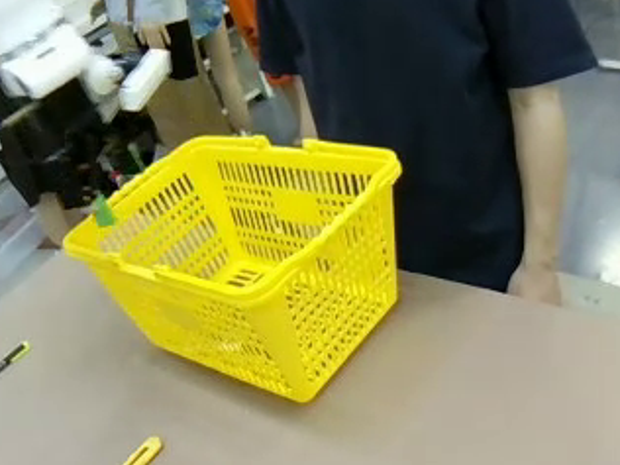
the spot at (226, 250) vs the spot at (479, 420) depth delta: 33.4 centimetres
the spot at (515, 146) or the spot at (573, 269) nearer camera: the spot at (515, 146)
the spot at (124, 205) depth value: 88.5 centimetres
the spot at (293, 32) depth estimate: 96.9 centimetres
the spot at (485, 205) depth (from camera): 93.1 centimetres
